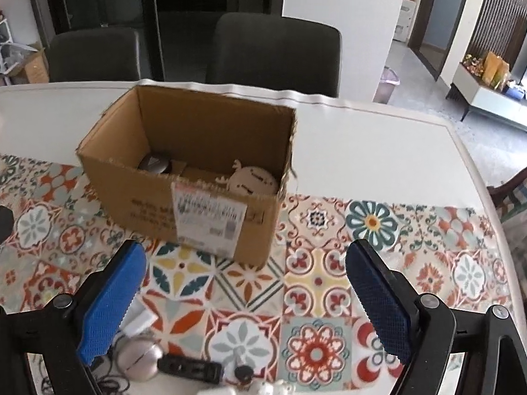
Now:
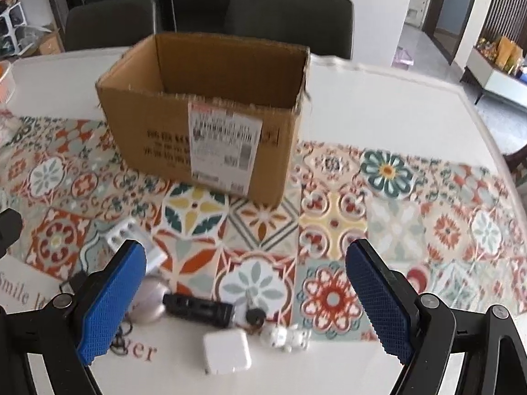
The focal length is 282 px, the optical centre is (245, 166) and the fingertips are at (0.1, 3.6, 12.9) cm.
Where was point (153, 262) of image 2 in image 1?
[145, 323]
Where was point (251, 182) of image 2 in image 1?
[236, 248]
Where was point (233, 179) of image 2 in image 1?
[219, 245]
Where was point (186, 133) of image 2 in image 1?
[171, 206]
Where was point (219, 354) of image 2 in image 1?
out of view
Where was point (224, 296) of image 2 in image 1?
[213, 354]
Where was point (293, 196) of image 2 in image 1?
[278, 255]
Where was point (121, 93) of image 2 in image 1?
[102, 164]
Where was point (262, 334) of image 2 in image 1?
[250, 390]
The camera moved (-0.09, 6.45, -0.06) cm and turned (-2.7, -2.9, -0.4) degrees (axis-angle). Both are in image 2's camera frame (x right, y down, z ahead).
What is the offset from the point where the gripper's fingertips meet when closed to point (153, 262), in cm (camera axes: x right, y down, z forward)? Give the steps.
In image 1: (145, 323)
Lens distortion: too large to triangulate
Estimated depth ~ 30.2 cm
Right of the camera ~ -10.7 cm
Down from the camera ~ 11.2 cm
Offset = (right, down, depth) - fingertips = (-10.7, 11.2, 30.2) - (0.1, 3.6, 12.9) = (-10.8, 7.6, 17.3) cm
Between the fingers? no
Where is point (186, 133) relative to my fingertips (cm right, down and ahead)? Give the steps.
In image 1: (171, 206)
Lens distortion: small
With the camera's turn undone = (171, 206) rotated by (2.7, 2.9, 0.4) degrees = (186, 192)
Disparity in y = 192 - 133 = 59 px
Pixels from centre = 192 - 166 = 26 px
Depth = (focal length * move down - pixels from centre * move ahead) / disparity = (282 * 6.45 - 26 * (-0.06)) / 59 = (1818.9 - (-1.56)) / 59 = 1820.46 / 59 = 30.9 cm
Right of the camera = (x - centre x) * depth / focal length = (186 - 245) * 30.9 / 282 = -6.5 cm
Down from the camera = (y - centre y) * depth / focal length = (133 - 166) * 30.9 / 282 = -3.6 cm
Offset = (right, down, depth) - fingertips = (-6.5, -3.6, 30.9) - (0.1, 3.6, 12.9) = (-6.6, -7.2, 18.0) cm
Between the fingers? no
